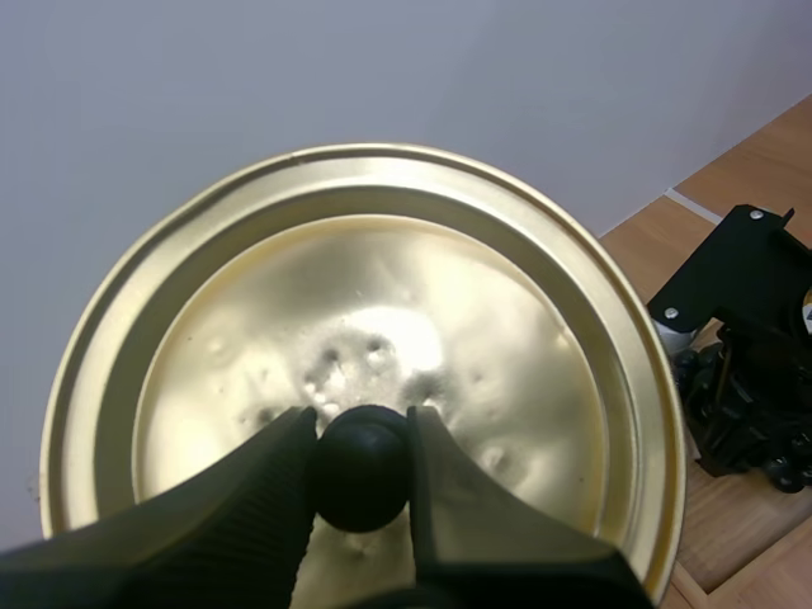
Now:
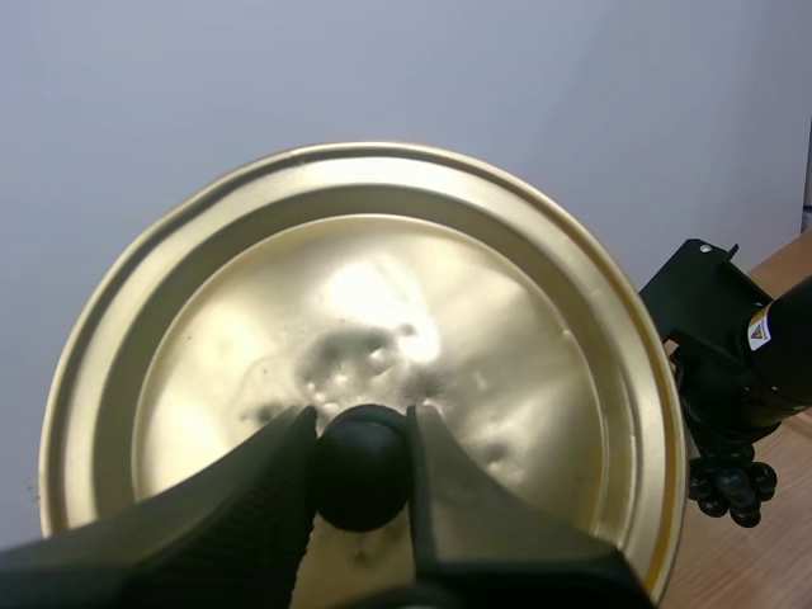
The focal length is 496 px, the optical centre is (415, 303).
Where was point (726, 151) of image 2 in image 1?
out of view
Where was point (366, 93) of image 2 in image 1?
out of view
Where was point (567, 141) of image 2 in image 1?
out of view
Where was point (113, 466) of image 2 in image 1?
moved
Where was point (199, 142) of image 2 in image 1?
out of view
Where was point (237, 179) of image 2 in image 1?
moved
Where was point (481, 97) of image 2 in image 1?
out of view
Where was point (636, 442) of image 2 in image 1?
moved
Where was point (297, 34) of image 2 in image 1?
out of view
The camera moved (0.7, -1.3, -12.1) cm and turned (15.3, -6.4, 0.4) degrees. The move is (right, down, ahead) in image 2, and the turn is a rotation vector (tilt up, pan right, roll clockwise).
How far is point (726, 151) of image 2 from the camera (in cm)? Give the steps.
In image 1: out of view, so can't triangulate
Estimated depth ≈ 57.0 cm
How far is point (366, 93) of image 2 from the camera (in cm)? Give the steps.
In image 1: out of view, so can't triangulate
Estimated depth ≈ 37.1 cm
